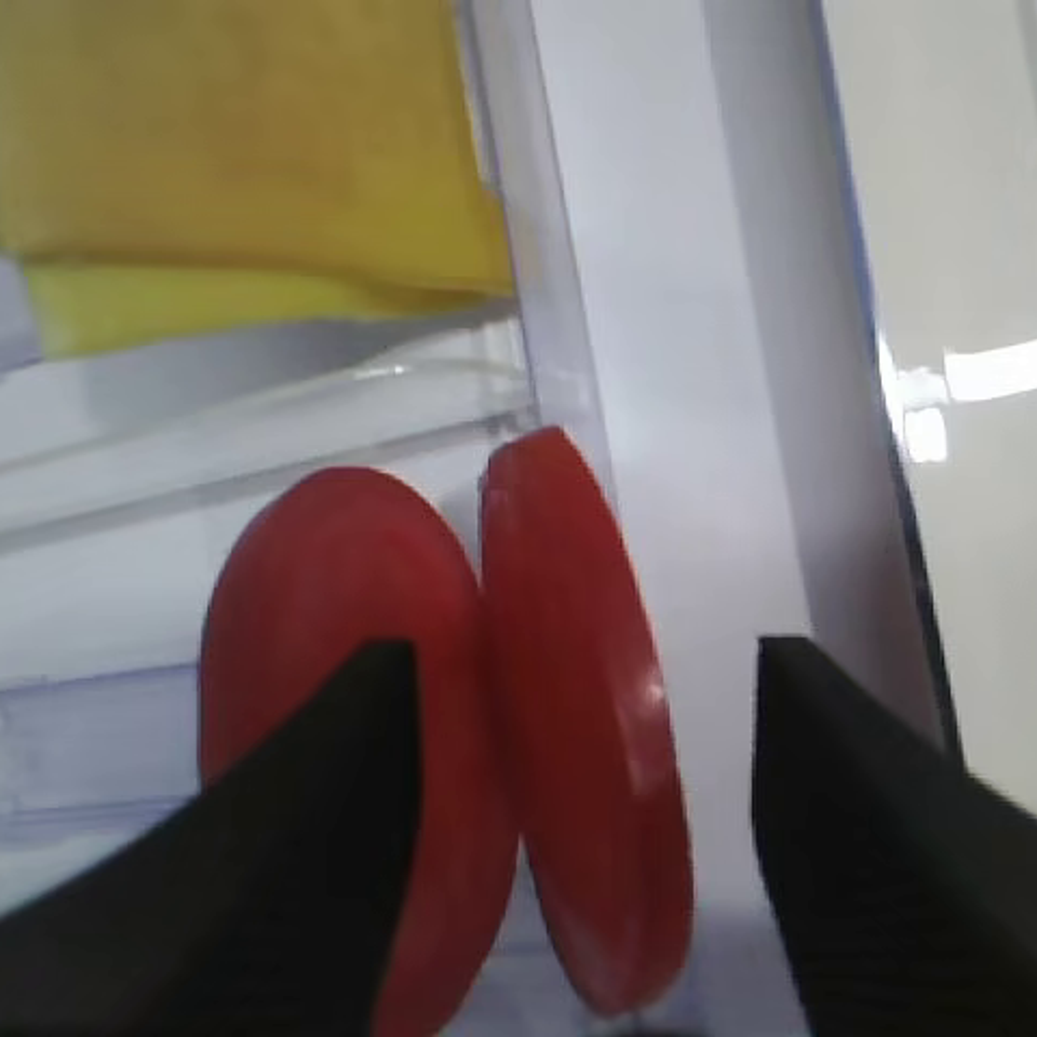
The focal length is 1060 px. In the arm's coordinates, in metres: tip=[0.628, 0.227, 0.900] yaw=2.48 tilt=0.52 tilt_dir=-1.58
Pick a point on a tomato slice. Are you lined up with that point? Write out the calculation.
Tomato slice: pixel (348, 562)
Spot straight below the gripper: (602, 704)
Error right in the image ~ -0.046 m
Error up in the image ~ 0.015 m
Image right, in the arm's axes = (cos(yaw), sin(yaw)) = (cos(2.48), sin(2.48)) = (-0.789, 0.614)
Image up, in the arm's axes = (-sin(yaw), cos(yaw)) = (-0.614, -0.789)
Move = error right * image right + error up * image up = -0.046 * (-0.789, 0.614) + 0.015 * (-0.614, -0.789) = (0.027, -0.040) m
Goal = tip + move = (0.628, 0.227) + (0.027, -0.040) = (0.655, 0.187) m
Length of the move = sqrt(0.027**2 + (-0.040)**2) = 0.048 m
Lined up (within 0.02 m)? 0.048 >= 0.02, so no
